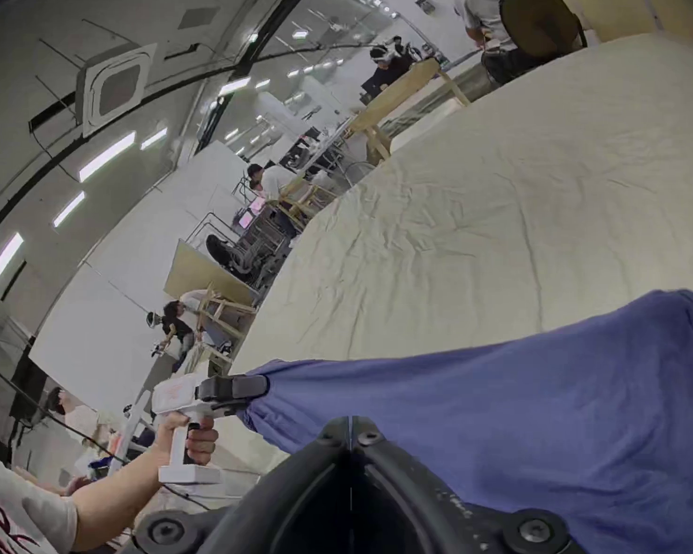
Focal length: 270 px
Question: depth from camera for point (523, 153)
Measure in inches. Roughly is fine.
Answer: 15

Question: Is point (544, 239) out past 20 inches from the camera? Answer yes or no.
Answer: No

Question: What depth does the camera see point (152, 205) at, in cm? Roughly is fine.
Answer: 449

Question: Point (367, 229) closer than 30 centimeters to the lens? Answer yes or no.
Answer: No

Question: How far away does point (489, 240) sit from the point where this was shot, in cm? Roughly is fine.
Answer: 34

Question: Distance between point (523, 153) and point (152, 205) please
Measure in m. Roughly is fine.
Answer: 6.12

